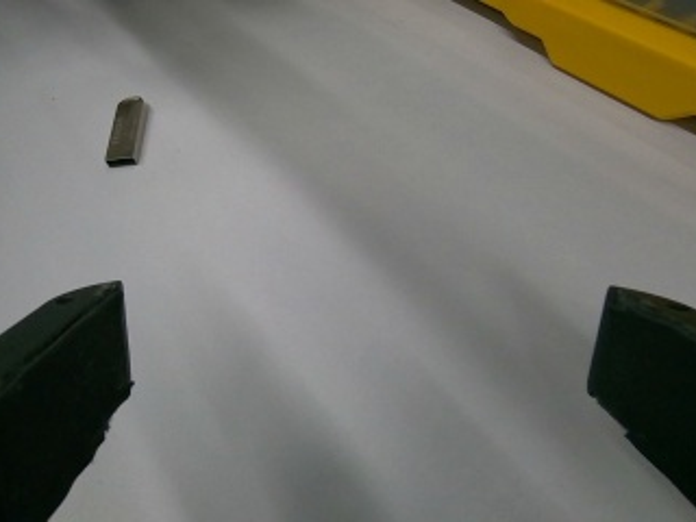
Question: Tell me which of pixel (216, 418) and pixel (634, 196) sits nearer to the lens.
Answer: Pixel (216, 418).

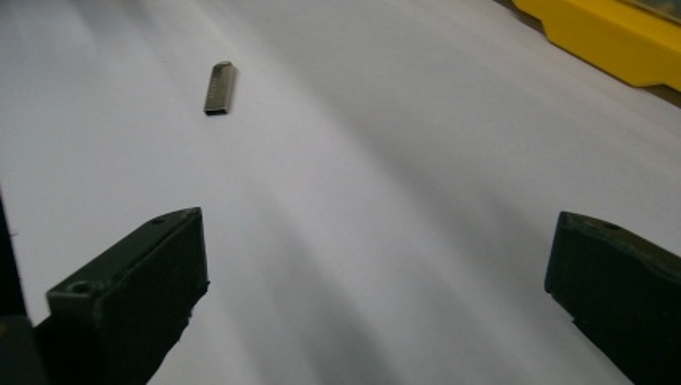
Question: Tell me which of pixel (90, 138) and pixel (376, 265) sits nearer to the lens.
Answer: Pixel (376, 265).

